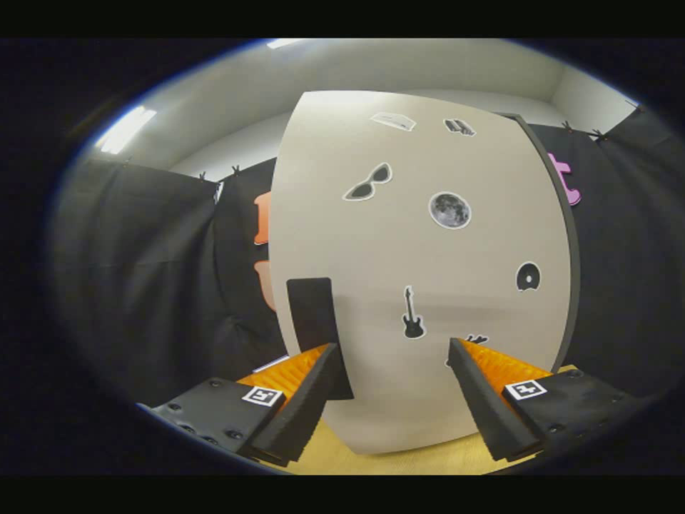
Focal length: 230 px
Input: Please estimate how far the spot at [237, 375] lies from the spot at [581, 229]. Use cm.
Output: 172.7
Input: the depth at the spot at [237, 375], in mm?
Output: 1051
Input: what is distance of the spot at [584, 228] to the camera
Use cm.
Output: 44.8
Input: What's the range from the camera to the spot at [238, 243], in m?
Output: 1.117
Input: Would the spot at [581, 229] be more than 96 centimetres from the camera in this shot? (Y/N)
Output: N
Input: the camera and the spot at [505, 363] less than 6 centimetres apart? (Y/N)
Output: N
